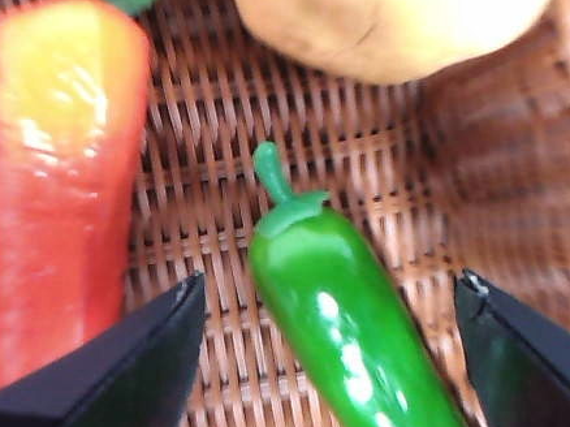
Looking through the wrist camera, the vertical separation between the gripper's forward line and the glossy green pepper near (355, 341) is 0.021 m down.
The displacement from the fingertips to the orange-red vegetable near (56, 172) in the end-effector frame is 0.067 m to the left, 0.021 m up and 0.028 m forward.
The lateral offset of the glossy green pepper near (355, 341) from the gripper fingertips is 0.005 m to the right.
